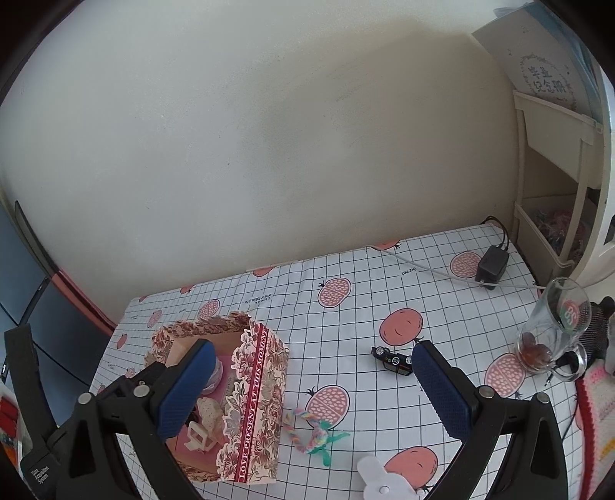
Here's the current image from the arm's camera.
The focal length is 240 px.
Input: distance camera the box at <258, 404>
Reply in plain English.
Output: In camera coordinates, the box at <258, 404> has a depth of 259 millimetres.
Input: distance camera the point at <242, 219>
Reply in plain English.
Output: In camera coordinates, the point at <242, 219> has a depth of 554 millimetres.
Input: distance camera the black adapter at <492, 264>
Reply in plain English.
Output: In camera coordinates, the black adapter at <492, 264> has a depth of 300 millimetres.
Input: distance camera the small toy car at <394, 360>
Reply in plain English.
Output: In camera coordinates, the small toy car at <394, 360> has a depth of 280 millimetres.
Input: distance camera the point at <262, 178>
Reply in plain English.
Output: In camera coordinates, the point at <262, 178> has a depth of 472 millimetres.
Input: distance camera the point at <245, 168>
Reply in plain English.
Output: In camera coordinates, the point at <245, 168> has a depth of 457 millimetres.
